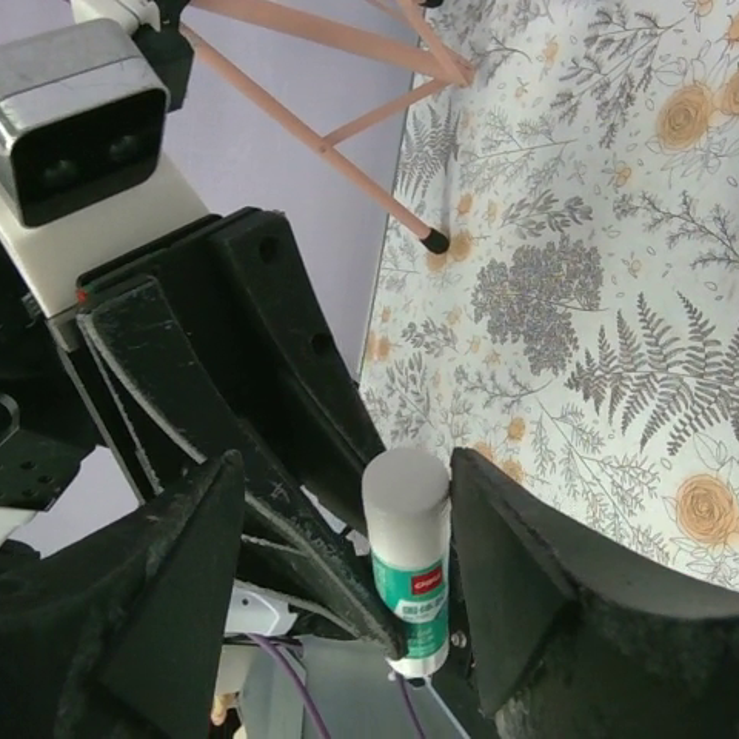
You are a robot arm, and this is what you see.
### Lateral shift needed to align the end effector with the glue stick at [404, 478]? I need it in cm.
Right: 1.3 centimetres.

